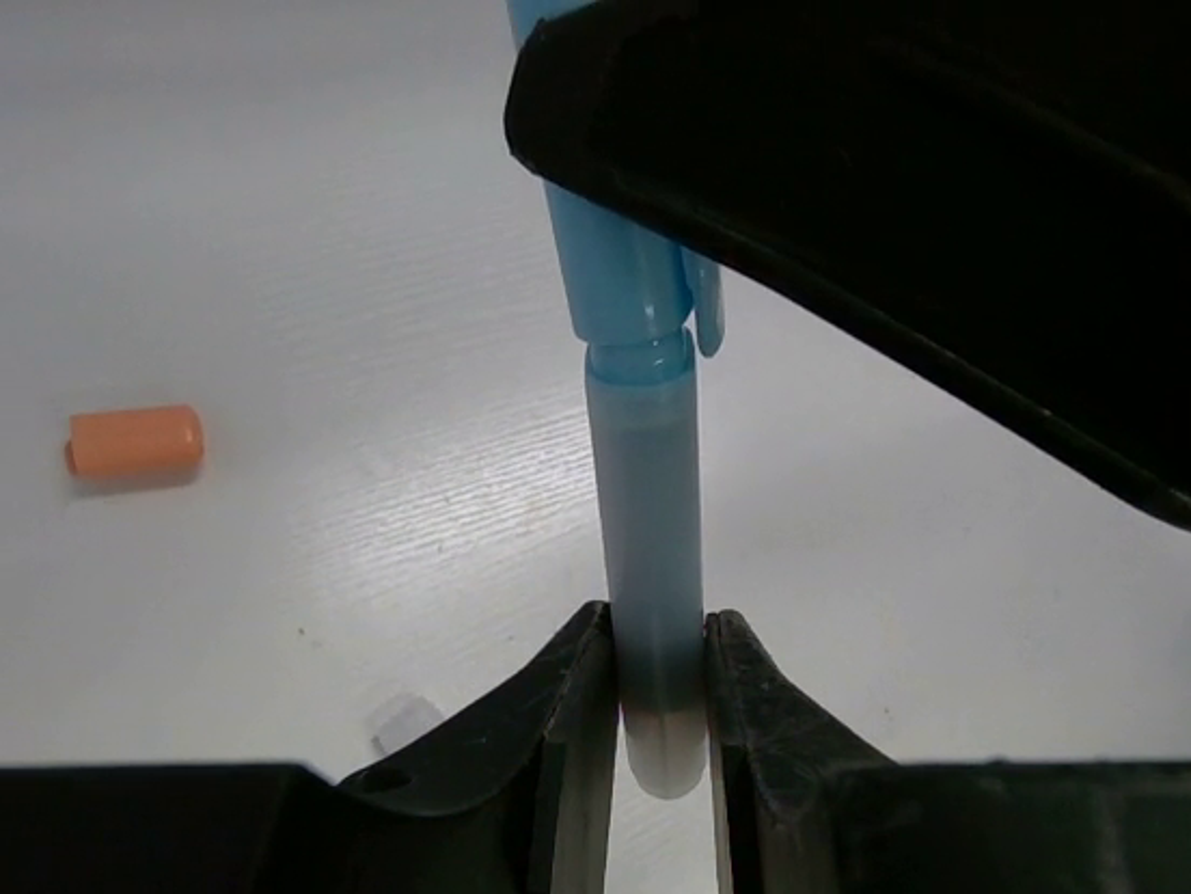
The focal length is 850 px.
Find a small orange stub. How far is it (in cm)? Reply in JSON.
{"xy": [117, 443], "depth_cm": 29.8}
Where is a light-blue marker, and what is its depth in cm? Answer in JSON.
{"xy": [635, 286], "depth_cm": 10.1}
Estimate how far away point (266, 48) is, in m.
0.385
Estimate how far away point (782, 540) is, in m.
0.414
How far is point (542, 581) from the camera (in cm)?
36.1
